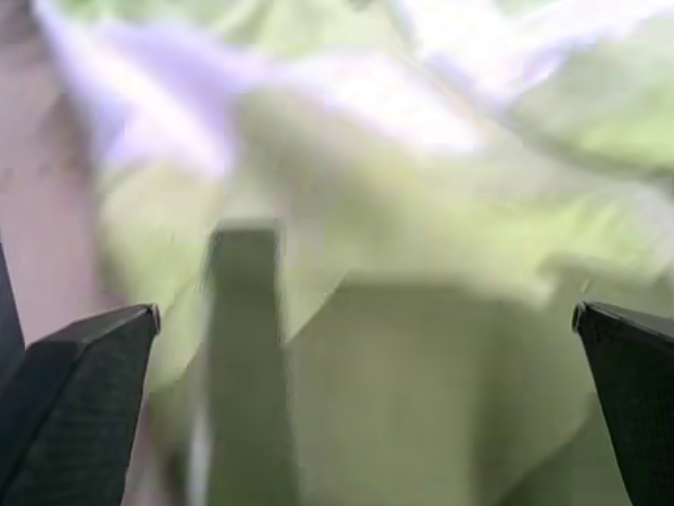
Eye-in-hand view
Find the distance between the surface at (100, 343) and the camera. The camera is separated from the surface at (100, 343) by 7.8 centimetres.
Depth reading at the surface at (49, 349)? The distance from the camera to the surface at (49, 349) is 7.4 centimetres.
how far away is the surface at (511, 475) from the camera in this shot The range from the camera to the surface at (511, 475) is 10.8 centimetres.
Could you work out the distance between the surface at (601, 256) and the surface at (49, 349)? As the crow flies, the surface at (601, 256) to the surface at (49, 349) is 12.4 centimetres.
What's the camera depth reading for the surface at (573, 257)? Along the camera's viewing axis, the surface at (573, 257) is 14.7 centimetres out.
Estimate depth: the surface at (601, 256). From where the picture was taken, the surface at (601, 256) is about 14.8 centimetres away.
